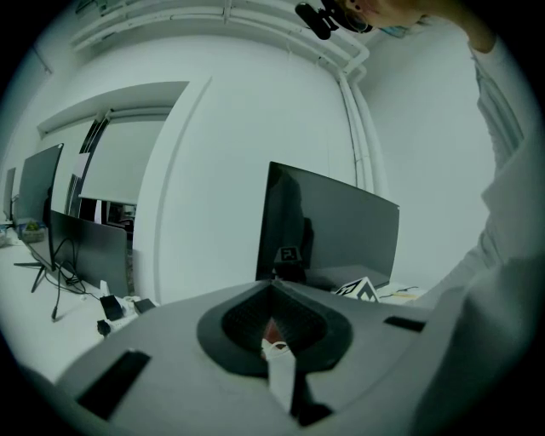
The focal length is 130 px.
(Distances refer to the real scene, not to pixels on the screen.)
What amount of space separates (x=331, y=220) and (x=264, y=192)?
0.993ft

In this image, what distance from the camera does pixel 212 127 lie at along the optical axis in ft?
1.539

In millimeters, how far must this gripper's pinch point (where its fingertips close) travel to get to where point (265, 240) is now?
164

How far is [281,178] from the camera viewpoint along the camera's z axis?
283 mm

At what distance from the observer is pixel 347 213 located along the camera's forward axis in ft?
1.115

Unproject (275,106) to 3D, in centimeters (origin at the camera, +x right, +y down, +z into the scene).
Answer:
(2.1, -61.7, 57.7)

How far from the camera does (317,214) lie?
0.310 m

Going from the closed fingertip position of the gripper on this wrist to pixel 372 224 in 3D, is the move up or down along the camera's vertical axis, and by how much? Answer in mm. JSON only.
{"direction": "up", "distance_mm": 33}

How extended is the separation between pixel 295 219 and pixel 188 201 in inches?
15.60

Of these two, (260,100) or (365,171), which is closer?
(260,100)

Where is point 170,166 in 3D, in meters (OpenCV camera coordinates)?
(-0.389, -0.202, 0.402)

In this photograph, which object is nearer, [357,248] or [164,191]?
[357,248]

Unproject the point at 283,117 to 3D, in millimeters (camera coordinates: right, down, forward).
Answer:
(66, -544, 588)

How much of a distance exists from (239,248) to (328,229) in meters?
0.326

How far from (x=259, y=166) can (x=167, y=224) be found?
1.419 feet

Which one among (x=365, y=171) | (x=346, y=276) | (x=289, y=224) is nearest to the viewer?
(x=289, y=224)

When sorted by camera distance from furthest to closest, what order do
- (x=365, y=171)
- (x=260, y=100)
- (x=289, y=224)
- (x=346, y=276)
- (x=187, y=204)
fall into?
1. (x=365, y=171)
2. (x=260, y=100)
3. (x=187, y=204)
4. (x=346, y=276)
5. (x=289, y=224)

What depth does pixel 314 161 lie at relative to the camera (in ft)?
2.062

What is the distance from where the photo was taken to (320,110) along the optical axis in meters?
0.691

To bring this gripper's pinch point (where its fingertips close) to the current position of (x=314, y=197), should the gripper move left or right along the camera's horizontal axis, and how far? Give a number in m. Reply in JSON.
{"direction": "right", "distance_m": 0.099}

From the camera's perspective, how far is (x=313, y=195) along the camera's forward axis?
1.008 ft

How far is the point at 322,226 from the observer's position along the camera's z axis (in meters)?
0.314

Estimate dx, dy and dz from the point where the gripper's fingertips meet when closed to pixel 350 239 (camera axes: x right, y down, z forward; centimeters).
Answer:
(22.5, 0.9, 23.4)

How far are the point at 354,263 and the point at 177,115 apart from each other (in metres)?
0.896

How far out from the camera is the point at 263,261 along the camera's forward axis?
0.887 feet

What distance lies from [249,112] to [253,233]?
58.9 cm

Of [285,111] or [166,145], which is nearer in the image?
[166,145]
